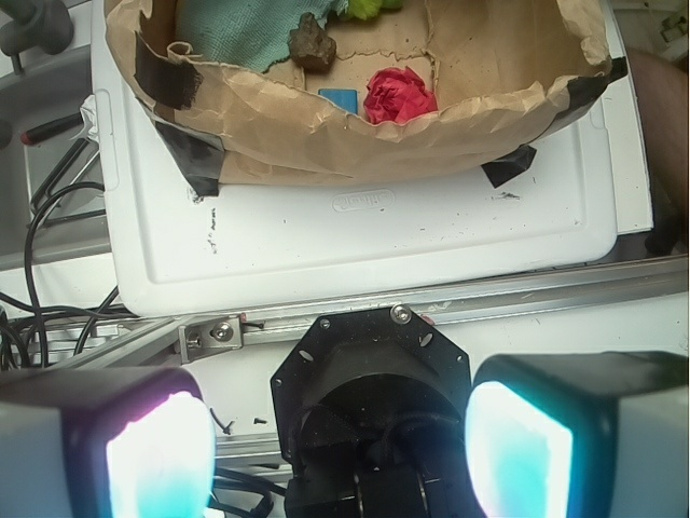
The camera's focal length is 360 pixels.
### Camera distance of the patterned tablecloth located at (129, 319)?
Not in view.

### depth from camera for the surface at (378, 194)
11.2 in.

### 20 in — is the white board located at (355, 239) closer than that to the camera? Reply YES or NO.
YES.

### Estimate depth: the surface at (168, 32).
10.3 in.

